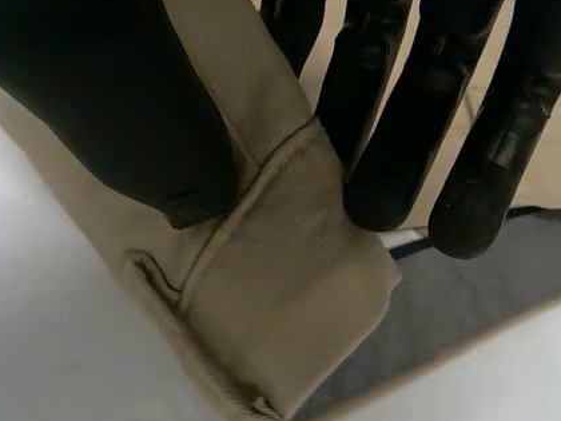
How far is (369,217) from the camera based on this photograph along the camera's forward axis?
0.12 m

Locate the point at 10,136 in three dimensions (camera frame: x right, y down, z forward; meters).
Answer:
(-0.085, -0.023, 0.170)

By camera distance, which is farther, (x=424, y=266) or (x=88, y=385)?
(x=424, y=266)

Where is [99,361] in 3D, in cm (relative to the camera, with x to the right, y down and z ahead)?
(-5.3, 4.4, 15.4)

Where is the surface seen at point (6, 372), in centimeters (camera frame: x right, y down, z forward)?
(-7.5, 4.4, 14.4)

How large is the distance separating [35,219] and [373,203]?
10.6 centimetres

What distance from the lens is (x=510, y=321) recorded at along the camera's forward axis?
0.22 metres

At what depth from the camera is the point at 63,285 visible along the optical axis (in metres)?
0.16

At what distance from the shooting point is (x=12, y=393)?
143mm

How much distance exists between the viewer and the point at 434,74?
0.408ft

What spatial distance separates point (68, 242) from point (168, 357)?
1.86 inches

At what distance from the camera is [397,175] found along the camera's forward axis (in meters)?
0.12

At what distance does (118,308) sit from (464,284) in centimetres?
14.0

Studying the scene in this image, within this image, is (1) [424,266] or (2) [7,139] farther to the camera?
(1) [424,266]

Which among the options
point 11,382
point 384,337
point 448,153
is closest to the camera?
point 11,382

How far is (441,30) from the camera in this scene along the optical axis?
0.12 meters

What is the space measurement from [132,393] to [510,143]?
123 millimetres

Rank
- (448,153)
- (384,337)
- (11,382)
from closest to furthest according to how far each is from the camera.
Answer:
(11,382), (384,337), (448,153)

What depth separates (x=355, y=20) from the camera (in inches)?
5.29

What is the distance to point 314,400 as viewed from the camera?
6.83 inches

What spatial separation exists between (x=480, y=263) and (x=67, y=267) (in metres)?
0.17

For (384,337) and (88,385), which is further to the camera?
(384,337)

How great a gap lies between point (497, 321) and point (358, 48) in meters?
0.14
